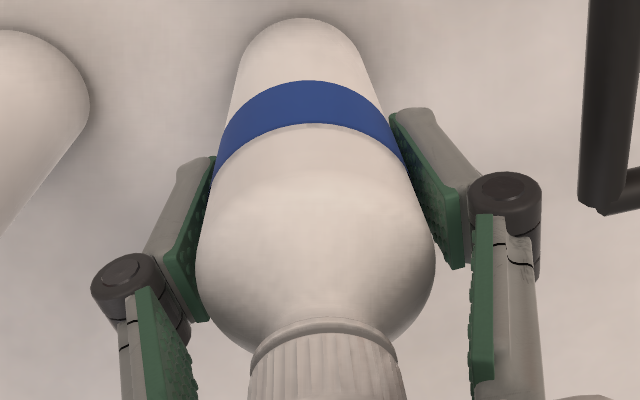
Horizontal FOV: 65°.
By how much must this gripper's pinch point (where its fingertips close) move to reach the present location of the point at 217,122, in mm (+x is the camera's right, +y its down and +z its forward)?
(-45, -30, 75)

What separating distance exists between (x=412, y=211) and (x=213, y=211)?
43 millimetres

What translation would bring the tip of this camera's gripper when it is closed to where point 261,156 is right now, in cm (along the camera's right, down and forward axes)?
(-1.0, -0.4, -4.6)

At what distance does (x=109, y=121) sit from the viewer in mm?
230

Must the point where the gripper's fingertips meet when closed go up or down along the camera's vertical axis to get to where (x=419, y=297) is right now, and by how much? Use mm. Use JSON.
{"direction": "down", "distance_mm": 28}

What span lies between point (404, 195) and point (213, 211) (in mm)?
42

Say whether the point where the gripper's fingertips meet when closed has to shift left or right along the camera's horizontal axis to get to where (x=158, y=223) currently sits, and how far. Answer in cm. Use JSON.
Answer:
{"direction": "left", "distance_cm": 4.1}

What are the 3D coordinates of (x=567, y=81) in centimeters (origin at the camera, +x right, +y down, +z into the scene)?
(11.5, -5.5, 23.2)

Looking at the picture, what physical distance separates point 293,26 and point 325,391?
0.15 metres

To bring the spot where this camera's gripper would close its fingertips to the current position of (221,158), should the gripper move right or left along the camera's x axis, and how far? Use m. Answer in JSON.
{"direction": "left", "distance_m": 0.023}

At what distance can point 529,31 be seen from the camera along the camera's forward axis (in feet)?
0.71

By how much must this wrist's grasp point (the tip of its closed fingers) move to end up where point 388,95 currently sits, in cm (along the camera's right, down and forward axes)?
(3.4, -4.2, 7.3)

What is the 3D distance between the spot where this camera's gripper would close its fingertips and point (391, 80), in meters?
0.09

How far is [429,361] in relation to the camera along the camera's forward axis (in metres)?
0.34

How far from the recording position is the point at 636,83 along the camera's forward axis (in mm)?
122

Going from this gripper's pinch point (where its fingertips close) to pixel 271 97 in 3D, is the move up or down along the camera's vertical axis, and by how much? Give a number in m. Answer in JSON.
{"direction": "up", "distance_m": 0.022}

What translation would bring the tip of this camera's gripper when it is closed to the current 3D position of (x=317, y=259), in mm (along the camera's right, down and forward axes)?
(2, 17, -62)

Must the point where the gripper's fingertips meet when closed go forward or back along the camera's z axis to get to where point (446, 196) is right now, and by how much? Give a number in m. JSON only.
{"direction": "back", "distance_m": 0.042}

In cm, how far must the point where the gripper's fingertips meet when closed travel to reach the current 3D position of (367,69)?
8.7

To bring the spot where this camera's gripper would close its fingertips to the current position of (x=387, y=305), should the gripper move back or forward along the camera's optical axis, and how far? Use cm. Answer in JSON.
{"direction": "back", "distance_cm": 5.7}
